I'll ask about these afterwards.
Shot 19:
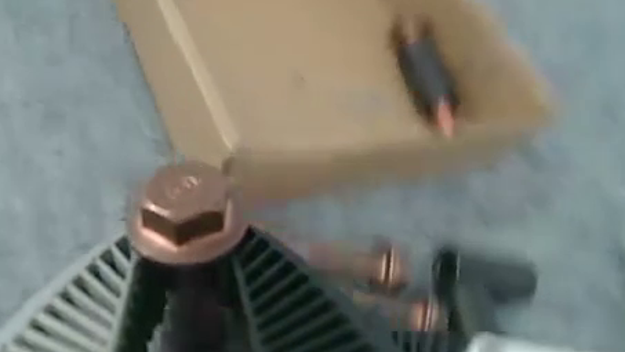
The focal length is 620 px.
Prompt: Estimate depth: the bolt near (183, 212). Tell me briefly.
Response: 110 mm from the camera.

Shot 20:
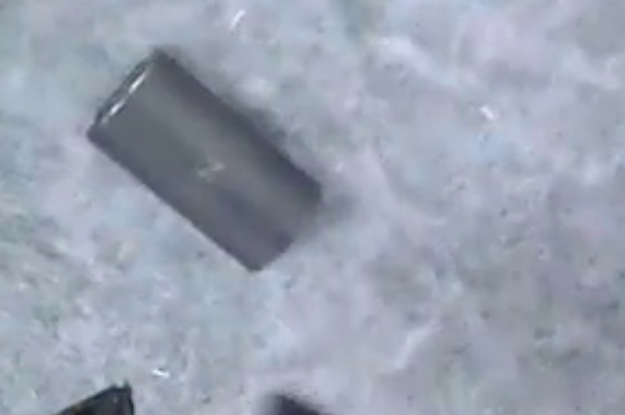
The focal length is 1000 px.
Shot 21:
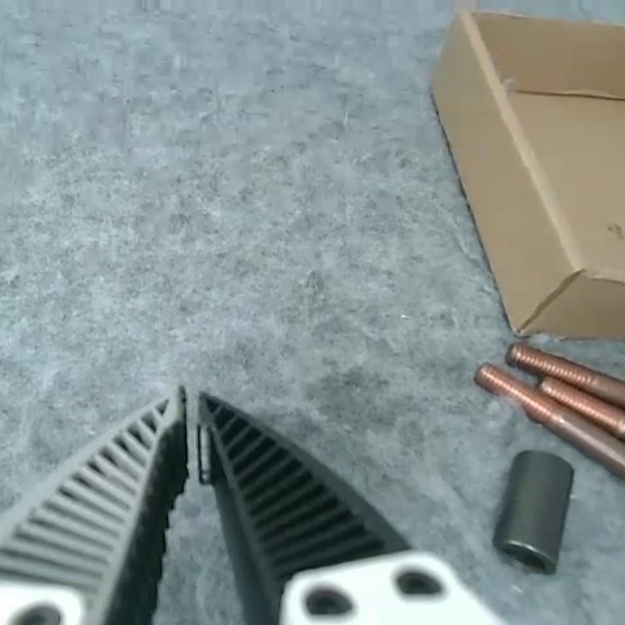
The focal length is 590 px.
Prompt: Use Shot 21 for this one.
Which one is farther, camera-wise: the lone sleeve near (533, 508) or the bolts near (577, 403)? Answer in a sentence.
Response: It's the bolts.

